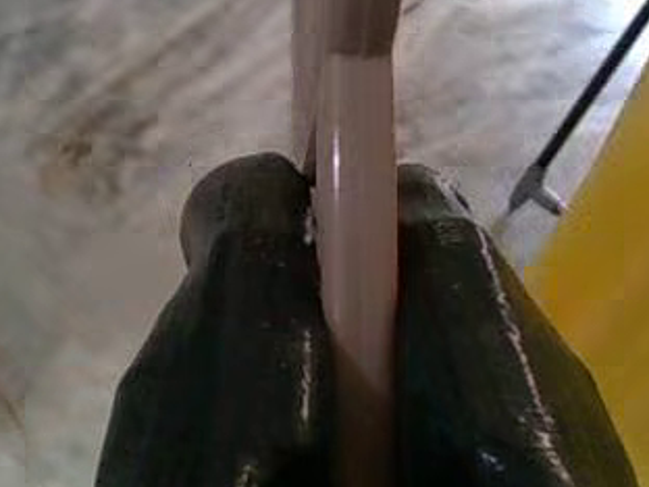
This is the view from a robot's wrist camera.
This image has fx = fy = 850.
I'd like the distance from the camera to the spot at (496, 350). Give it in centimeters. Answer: I'd say 6.4 centimeters.
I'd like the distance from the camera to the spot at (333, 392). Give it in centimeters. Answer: I'd say 6.5 centimeters.
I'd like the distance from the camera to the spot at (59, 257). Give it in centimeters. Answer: I'd say 93.6 centimeters.
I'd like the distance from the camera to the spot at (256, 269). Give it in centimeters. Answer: I'd say 7.1 centimeters.
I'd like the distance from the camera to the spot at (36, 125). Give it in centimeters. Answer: I'd say 104.7 centimeters.
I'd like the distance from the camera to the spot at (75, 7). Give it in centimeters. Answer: I'd say 120.5 centimeters.
